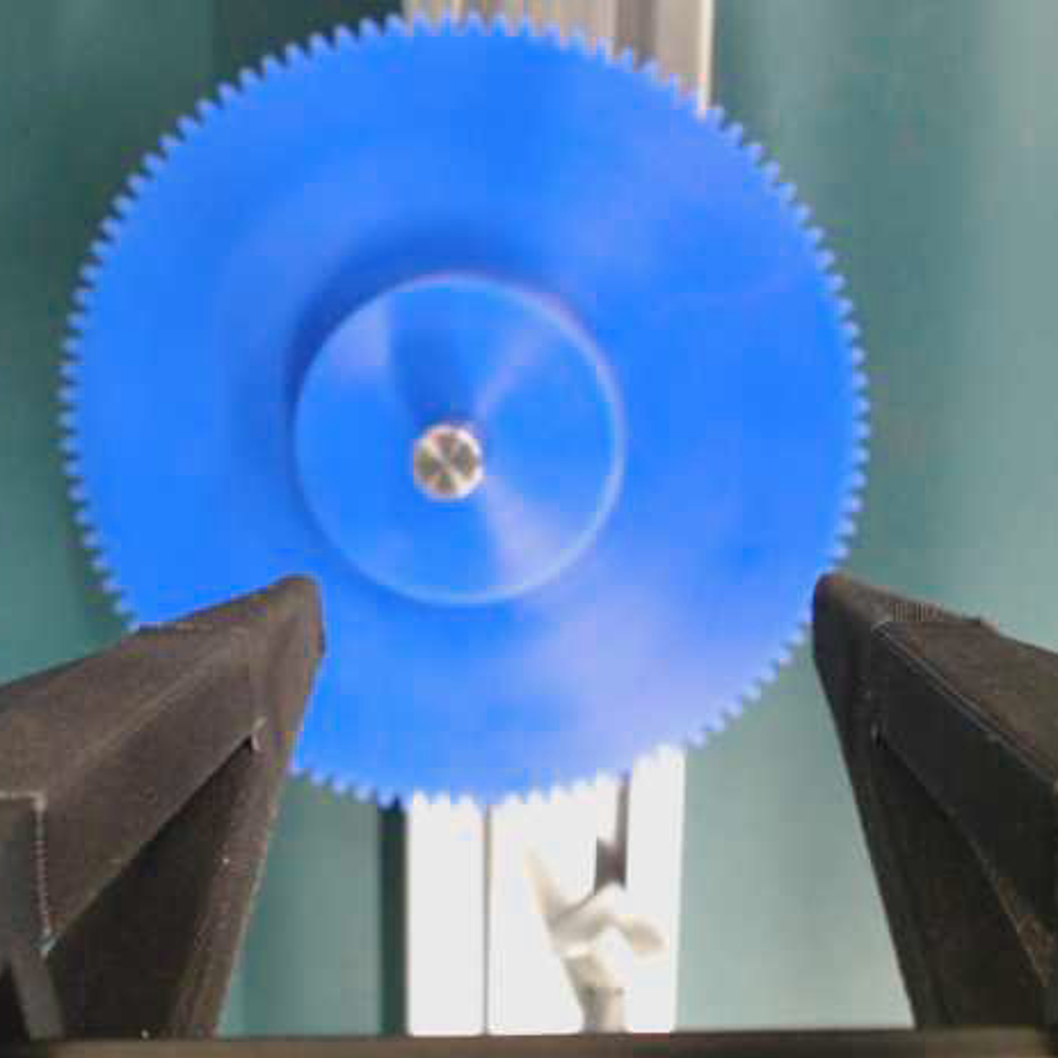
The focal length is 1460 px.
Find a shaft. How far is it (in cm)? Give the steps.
Location: (444, 460)
Edge pixels: (449, 423), (449, 499)
Span in pixels = 499 - 423 = 76 px
True span ≈ 1.3 cm
Distance from the camera = focal length · true span / span in pixels = 1460 · 1.3 / 76 = 25.0 cm
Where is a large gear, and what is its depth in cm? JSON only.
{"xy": [462, 412], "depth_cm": 27.0}
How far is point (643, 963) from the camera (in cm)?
32.5
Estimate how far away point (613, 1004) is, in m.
0.334
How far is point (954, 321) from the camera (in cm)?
32.6
